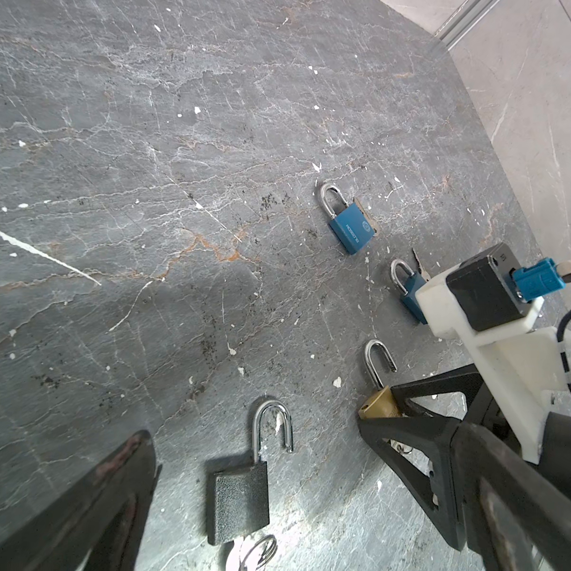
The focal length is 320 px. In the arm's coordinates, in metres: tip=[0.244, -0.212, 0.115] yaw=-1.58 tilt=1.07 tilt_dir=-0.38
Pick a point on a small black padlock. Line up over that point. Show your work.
Small black padlock: at (240, 504)
Spot straight below the gripper: (200, 456)
Gap right in the image ≈ 0.020 m
Gap up in the image ≈ -0.021 m
Image right, in the arm's axes = (cos(yaw), sin(yaw)) = (cos(-1.58), sin(-1.58)) = (-0.009, -1.000)
Image up, in the arm's axes = (-sin(yaw), cos(yaw)) = (1.000, -0.009)
Move = gap right × image right + gap up × image up = 0.020 × (-0.009, -1.000) + (-0.021) × (1.000, -0.009) = (-0.021, -0.020) m
Target = tip + move = (0.244, -0.212) + (-0.021, -0.020) = (0.223, -0.232) m
Length of the move = √((-0.021)² + (-0.020)²) = 0.029 m
Already lined up (within 0.02 m)? 0.029 ≥ 0.02, so no
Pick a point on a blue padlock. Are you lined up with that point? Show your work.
Blue padlock: at (351, 224)
Spot straight below the gripper: (200, 456)
Gap right in the image ≈ 0.100 m
Gap up in the image ≈ 0.168 m
Image right, in the arm's axes = (cos(yaw), sin(yaw)) = (cos(-1.58), sin(-1.58)) = (-0.009, -1.000)
Image up, in the arm's axes = (-sin(yaw), cos(yaw)) = (1.000, -0.009)
Move = gap right × image right + gap up × image up = 0.100 × (-0.009, -1.000) + 0.168 × (1.000, -0.009) = (0.167, -0.102) m
Target = tip + move = (0.244, -0.212) + (0.167, -0.102) = (0.411, -0.314) m
Length of the move = √(0.167² + (-0.102)²) = 0.196 m
Lined up (within 0.02 m)? 0.196 ≥ 0.02, so no
